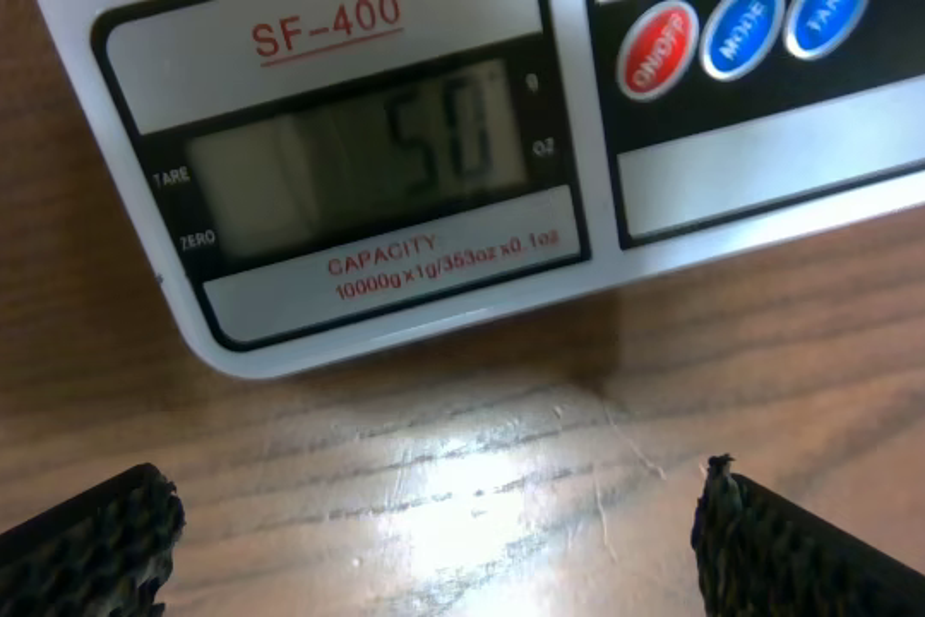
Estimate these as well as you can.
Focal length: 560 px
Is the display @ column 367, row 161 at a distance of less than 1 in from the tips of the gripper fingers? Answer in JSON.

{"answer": false}

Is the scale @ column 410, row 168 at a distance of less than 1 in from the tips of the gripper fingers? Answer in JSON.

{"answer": false}

